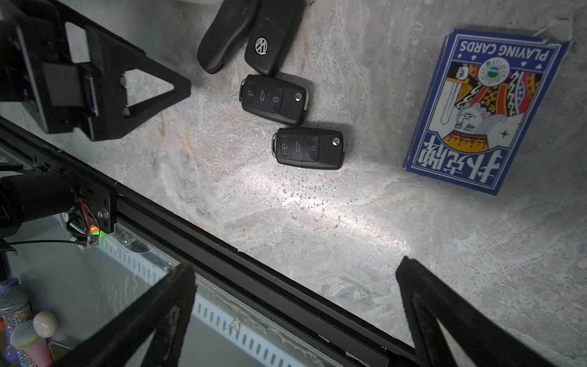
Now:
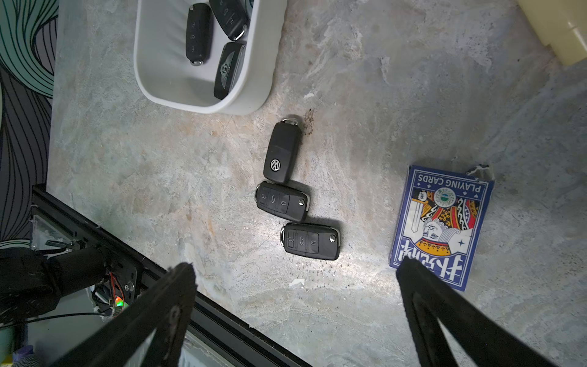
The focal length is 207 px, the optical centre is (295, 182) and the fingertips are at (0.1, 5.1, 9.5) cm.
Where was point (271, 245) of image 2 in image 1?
[261, 159]
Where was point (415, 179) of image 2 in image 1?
[456, 50]
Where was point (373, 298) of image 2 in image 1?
[379, 213]
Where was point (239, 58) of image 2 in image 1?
out of view
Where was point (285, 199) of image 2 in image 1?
[278, 94]
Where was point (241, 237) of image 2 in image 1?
[226, 152]
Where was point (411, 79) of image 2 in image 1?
out of view
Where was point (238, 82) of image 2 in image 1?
out of view
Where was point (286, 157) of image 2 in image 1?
[278, 38]
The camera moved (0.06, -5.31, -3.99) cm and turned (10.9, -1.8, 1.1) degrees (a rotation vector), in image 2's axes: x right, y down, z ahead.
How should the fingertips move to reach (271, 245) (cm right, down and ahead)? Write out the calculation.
In image 1: (261, 159)
Lens distortion: small, but non-square pixels can throw off triangulation
Depth: about 25.3 cm
Right of the camera: about -2.9 cm
Down from the camera: about 7.2 cm
From the fingertips = (right, down, depth) - fingertips = (-2.9, 7.2, 25.3) - (0.1, 5.1, 9.5) = (-3.0, 2.1, 15.8) cm
Between the fingers? no
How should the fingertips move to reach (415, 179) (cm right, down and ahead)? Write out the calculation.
In image 1: (456, 50)
Lens distortion: small
Without the rotation = (456, 50) rotated by (-10.9, 1.8, -1.1) degrees = (448, 95)
Shift in y = 95 - 179 = -84 px
Pixels from centre = 95 - 182 = -87 px
Depth = (focal length * move down - pixels from centre * move ahead) / shift = (207 * (-5.31) - (-87) * (-3.99)) / (-84) = (-1099.17 - 347.13) / (-84) = -1446.3 / (-84) = 17.2 cm
Right of the camera = (x - centre x) * depth / focal length = (415 - 295) * 17.2 / 207 = 10.0 cm
Down from the camera = (y - centre y) * depth / focal length = (179 - 182) * 17.2 / 207 = -0.2 cm
From the fingertips = (right, down, depth) - fingertips = (10.0, -0.2, 17.2) - (0.1, 5.1, 9.5) = (9.9, -5.3, 7.7) cm
Between the fingers? no
